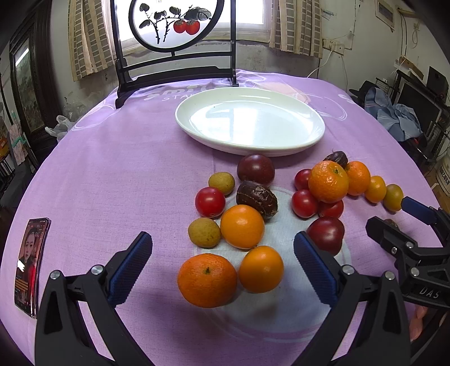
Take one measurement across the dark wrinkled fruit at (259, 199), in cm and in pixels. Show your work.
Physical span: about 4.1 cm
Endpoints: (238, 188), (277, 209)
Span in the image = sqrt((277 - 238)^2 + (209 - 188)^2) = 44 px
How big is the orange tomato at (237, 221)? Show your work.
Physical span: about 3.8 cm
Endpoints: (226, 210), (258, 242)
Span in the image = sqrt((258 - 226)^2 + (242 - 210)^2) = 45 px
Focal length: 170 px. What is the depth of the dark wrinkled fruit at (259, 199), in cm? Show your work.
Distance from the camera = focal length * physical span / span in the image = 170 * 4.1 / 44 = 15.8 cm
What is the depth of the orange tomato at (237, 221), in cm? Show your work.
Distance from the camera = focal length * physical span / span in the image = 170 * 3.8 / 45 = 14.4 cm
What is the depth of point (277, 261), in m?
0.116
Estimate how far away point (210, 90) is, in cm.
33.7
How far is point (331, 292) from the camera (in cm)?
5.6
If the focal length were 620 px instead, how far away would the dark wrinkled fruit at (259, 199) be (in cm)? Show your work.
Distance from the camera = focal length * physical span / span in the image = 620 * 4.1 / 44 = 57.8 cm
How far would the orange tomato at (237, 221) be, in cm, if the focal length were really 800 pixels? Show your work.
Distance from the camera = focal length * physical span / span in the image = 800 * 3.8 / 45 = 67.6 cm
